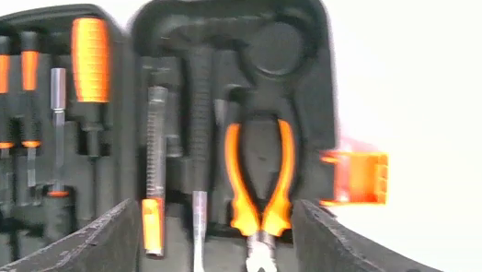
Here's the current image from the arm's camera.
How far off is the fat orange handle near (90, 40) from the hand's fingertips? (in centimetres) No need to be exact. 19 centimetres
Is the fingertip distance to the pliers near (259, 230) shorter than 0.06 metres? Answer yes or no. no
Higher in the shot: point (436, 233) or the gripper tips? the gripper tips
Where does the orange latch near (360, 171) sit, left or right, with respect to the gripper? right
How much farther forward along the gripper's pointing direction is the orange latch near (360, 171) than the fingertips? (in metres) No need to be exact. 0.06 metres
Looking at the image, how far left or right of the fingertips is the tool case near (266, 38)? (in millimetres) 35 millimetres to the right
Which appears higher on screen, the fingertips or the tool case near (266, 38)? the tool case near (266, 38)
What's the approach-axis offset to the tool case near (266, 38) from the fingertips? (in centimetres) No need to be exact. 14 centimetres
